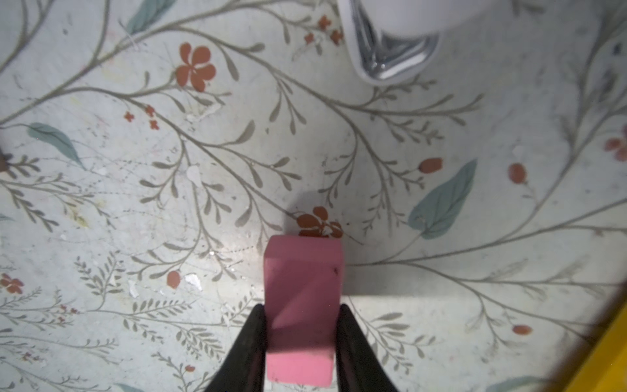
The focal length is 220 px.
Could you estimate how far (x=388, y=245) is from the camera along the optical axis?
0.311ft

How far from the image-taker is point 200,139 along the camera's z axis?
9.0 centimetres

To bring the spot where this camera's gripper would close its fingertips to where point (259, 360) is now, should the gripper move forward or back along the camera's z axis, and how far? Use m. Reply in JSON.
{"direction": "back", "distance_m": 0.018}

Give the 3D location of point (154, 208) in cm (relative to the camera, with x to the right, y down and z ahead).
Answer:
(-6.8, 0.8, 10.1)

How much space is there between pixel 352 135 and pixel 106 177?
0.359ft

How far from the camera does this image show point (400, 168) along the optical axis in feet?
0.28

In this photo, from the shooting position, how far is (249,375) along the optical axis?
2.53 inches

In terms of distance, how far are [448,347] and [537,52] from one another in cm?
11.9

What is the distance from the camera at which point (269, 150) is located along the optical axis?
0.09 metres

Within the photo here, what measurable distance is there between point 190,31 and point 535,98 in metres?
0.12

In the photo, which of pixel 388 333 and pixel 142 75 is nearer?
pixel 142 75

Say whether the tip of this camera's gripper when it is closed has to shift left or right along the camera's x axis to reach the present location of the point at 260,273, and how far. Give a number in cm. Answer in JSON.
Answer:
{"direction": "left", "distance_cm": 1.9}

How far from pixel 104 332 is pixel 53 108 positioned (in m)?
0.12

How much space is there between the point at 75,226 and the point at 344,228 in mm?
132

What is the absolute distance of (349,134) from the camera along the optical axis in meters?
0.08

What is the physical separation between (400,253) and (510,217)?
0.141 feet

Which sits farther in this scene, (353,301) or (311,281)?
(353,301)

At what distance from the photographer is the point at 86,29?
0.08m

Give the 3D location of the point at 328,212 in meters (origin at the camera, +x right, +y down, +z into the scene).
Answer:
(0.011, 0.008, 0.093)

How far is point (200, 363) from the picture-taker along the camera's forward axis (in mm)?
130

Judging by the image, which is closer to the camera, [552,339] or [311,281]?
[311,281]

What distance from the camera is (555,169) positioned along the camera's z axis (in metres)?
0.08

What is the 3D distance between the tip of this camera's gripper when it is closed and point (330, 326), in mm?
16

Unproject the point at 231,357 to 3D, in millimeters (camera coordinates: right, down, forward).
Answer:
(-21, 46, 66)

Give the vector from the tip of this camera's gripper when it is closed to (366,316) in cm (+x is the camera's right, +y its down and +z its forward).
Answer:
(3.2, 0.7, 1.2)
